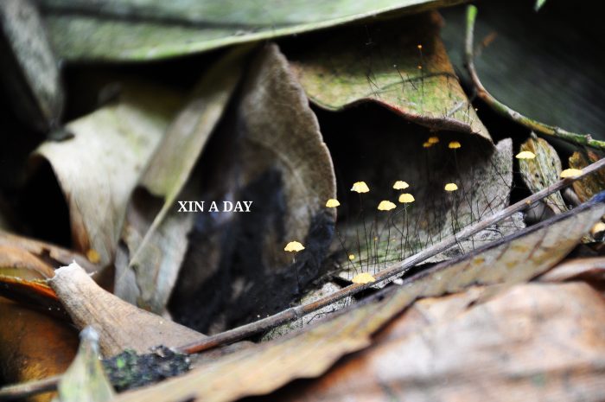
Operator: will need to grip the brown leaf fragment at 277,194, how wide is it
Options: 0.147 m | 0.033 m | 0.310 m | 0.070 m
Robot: 0.033 m
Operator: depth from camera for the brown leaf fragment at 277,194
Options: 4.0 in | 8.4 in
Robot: 8.4 in
